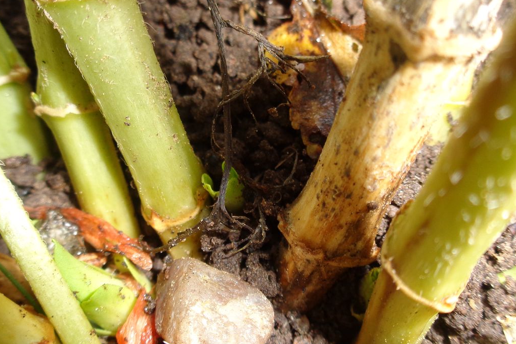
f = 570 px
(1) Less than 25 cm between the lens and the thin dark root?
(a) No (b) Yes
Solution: b
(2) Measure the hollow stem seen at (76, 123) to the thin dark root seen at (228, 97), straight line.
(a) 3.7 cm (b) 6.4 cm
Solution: a
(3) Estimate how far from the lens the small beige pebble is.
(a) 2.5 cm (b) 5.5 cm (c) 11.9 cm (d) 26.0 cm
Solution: c
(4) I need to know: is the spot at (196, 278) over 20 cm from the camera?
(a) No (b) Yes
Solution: a
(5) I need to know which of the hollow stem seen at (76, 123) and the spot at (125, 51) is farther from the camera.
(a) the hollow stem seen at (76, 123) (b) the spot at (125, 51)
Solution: a
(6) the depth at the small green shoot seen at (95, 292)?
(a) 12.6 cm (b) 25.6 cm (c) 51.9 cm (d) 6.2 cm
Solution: a
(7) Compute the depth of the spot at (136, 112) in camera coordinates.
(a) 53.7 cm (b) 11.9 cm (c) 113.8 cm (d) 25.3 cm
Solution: b
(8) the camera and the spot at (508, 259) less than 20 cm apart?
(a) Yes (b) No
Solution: a
